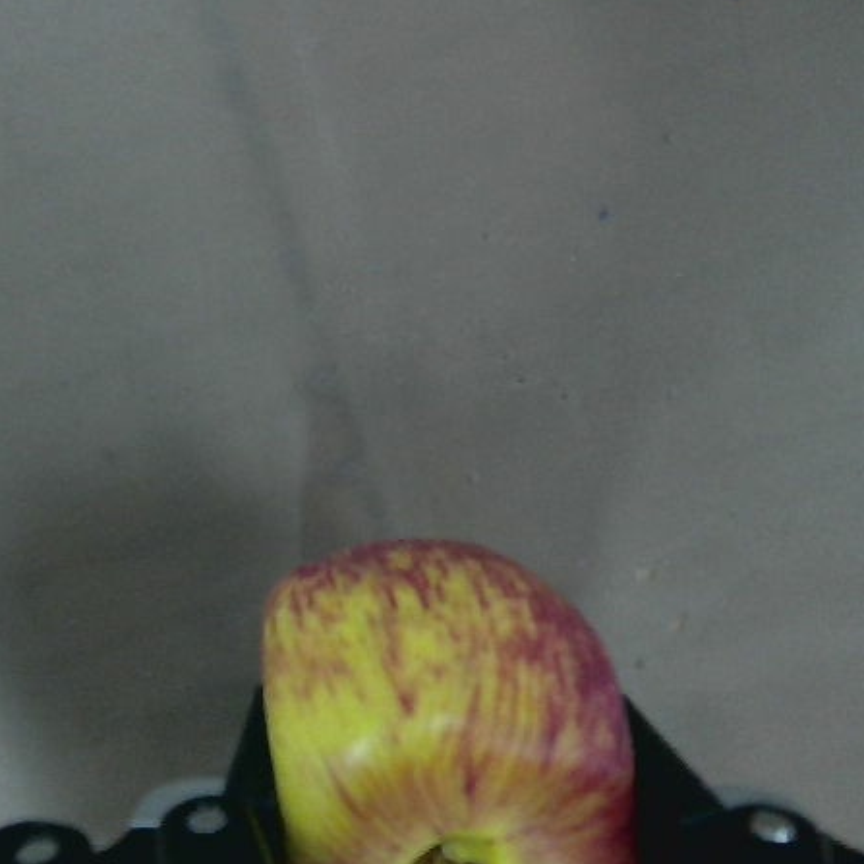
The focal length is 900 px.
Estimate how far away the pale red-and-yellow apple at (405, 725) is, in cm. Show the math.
Actual size ≈ 4.9 cm
Endpoints: (267, 725), (627, 725)
Apparent size = 627 - 267 = 360 px
Depth = focal length × actual size / apparent size = 900 × 4.9 / 360 = 12.2 cm
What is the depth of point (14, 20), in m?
0.176
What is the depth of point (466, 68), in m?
0.180
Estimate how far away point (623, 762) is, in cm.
12.1
